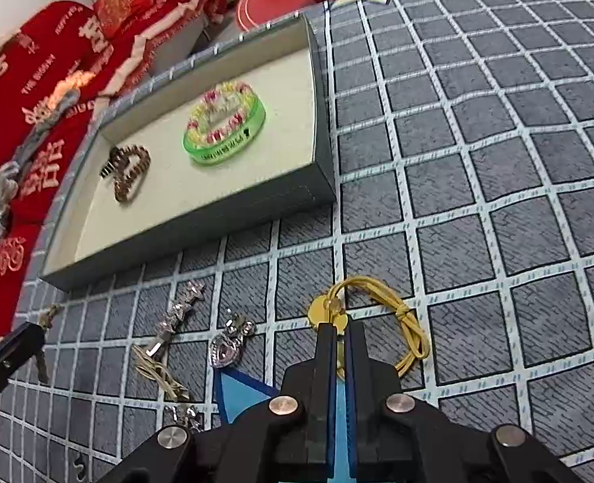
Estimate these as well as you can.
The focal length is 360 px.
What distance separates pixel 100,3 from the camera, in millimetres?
1603 mm, roughly.
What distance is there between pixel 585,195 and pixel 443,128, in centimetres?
Around 9.5 cm, point to point.
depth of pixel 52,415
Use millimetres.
Roughly 237 mm from the viewpoint.
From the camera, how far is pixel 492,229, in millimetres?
Estimated at 156 mm.
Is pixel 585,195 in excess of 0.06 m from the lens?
yes
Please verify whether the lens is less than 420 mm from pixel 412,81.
yes
